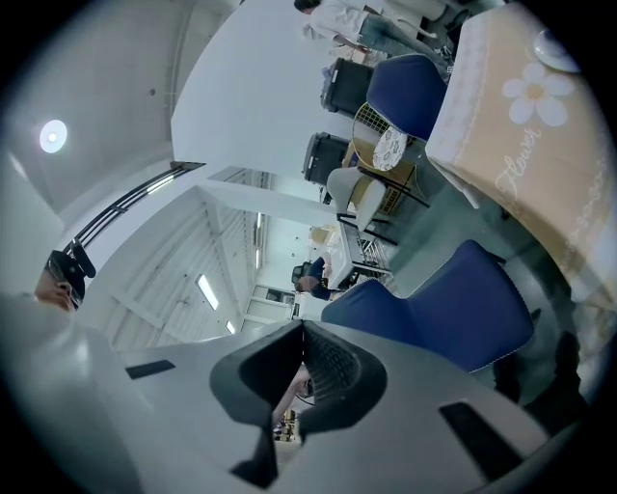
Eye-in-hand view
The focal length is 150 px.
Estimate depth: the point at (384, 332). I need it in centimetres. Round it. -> 44 centimetres.
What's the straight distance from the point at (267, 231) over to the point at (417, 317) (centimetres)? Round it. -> 494 centimetres.
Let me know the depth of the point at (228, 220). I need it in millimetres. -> 2870 millimetres.
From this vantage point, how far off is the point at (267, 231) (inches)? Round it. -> 197 inches.
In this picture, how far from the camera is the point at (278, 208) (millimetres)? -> 1688 millimetres.
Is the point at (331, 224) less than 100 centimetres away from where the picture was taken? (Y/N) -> N.
